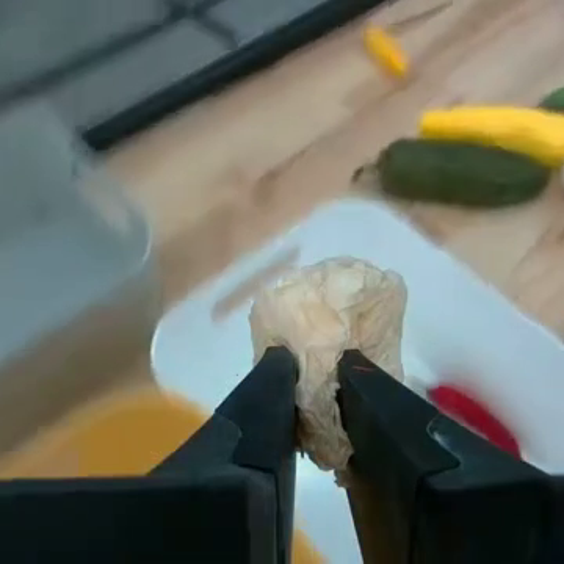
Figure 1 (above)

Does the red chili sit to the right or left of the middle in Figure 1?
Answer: right
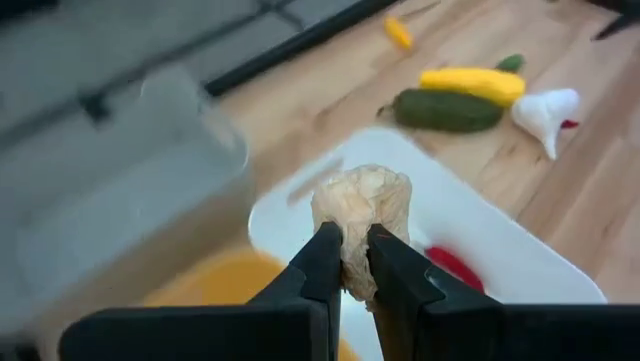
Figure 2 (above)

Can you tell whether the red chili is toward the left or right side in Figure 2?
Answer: right
